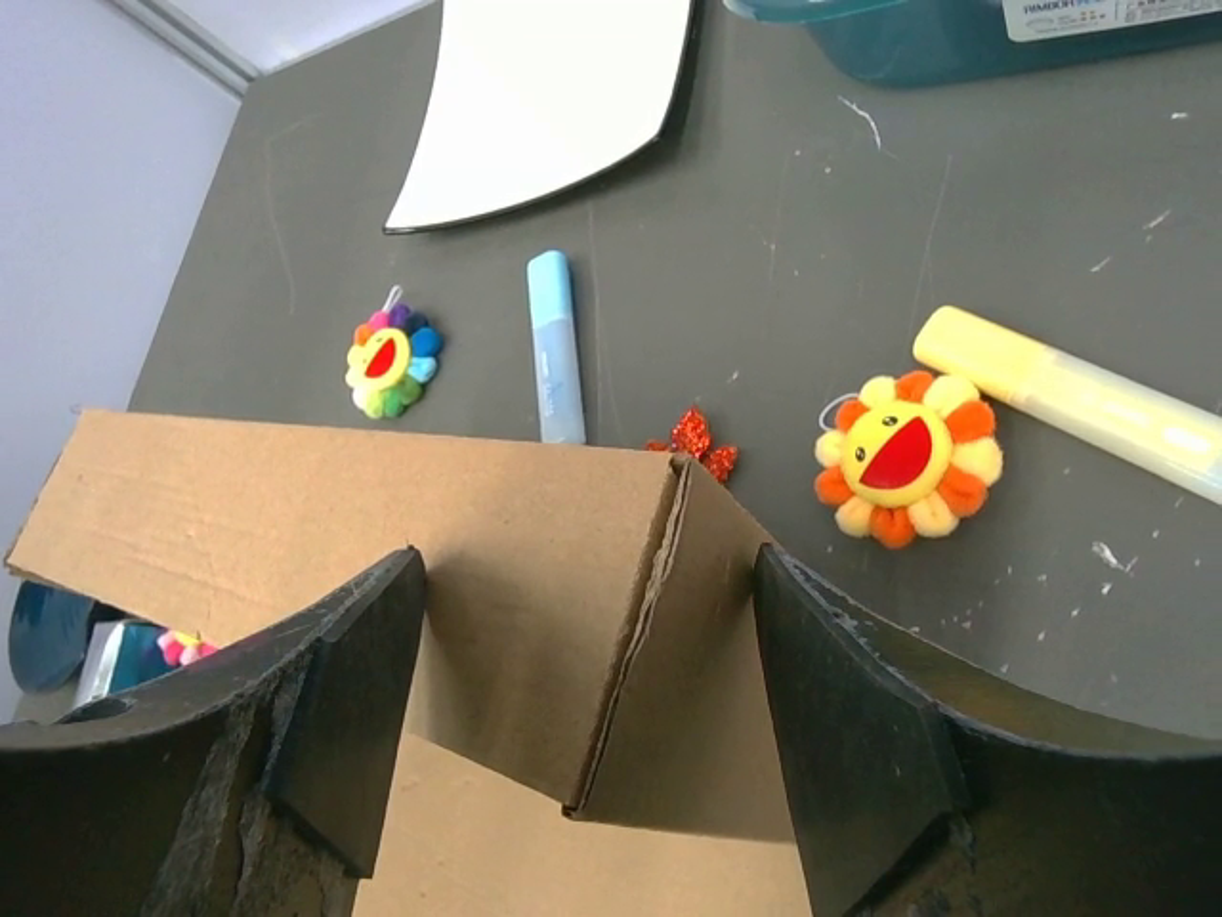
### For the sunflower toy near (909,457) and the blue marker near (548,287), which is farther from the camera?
blue marker

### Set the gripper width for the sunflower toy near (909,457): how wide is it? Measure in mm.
62

